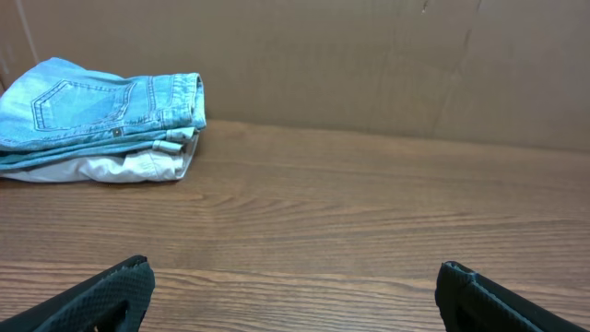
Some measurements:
**Give the range difference of the surface at column 166, row 211 relative to the surface at column 30, row 259. (Unit: millimeters)**
about 78 millimetres

**Give the range difference of the surface at column 279, row 21 relative to the surface at column 283, row 179. (Unit: millimeters)**
about 94 millimetres

**Give the range difference of the surface at column 52, row 22 relative to the surface at column 269, row 281. (Unit: millimeters)**
about 256 millimetres

**What's the camera's distance to the surface at column 27, row 217? (Unit: millimeters)**
about 325 millimetres

**Distance between the surface at column 30, row 259 and the surface at column 283, row 179 please
(Unit: millimeters)**
about 294 millimetres

